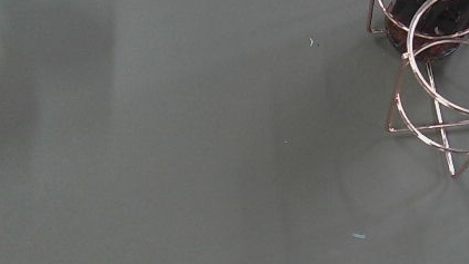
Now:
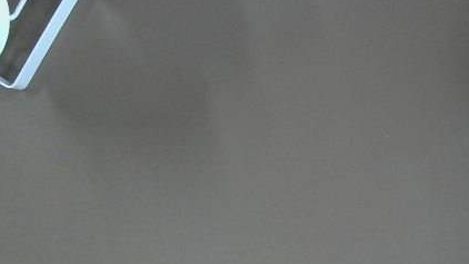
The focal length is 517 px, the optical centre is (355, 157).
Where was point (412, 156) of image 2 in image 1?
out of view
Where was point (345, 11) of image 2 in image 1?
[139, 116]
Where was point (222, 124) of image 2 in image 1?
out of view
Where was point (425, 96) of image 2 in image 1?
[201, 203]
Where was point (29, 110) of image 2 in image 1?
out of view
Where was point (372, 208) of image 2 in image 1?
out of view
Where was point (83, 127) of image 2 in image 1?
out of view
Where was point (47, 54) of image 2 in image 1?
out of view
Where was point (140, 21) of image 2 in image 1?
out of view
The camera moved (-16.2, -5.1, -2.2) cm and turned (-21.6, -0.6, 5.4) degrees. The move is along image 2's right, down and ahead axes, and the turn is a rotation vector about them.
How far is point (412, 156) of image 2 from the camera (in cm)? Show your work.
In image 1: out of view, so can't triangulate
Estimated depth ≈ 38.7 cm
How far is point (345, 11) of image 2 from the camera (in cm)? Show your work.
In image 1: (139, 116)
Lens distortion: small
Without the rotation = (139, 116) rotated by (21.6, 0.6, -5.4) degrees = (111, -72)
Disparity in x = 111 − 345 = -234 px
Pixels from centre = 111 − 355 = -244 px
Depth = (focal length × move right − pixels from centre × move ahead) ÷ disparity = (517 × (-16.2) − (-244) × (-2.2)) ÷ (-234) = (-8375.4 − 536.8) ÷ (-234) = -8912.2 ÷ (-234) = 38.1 cm
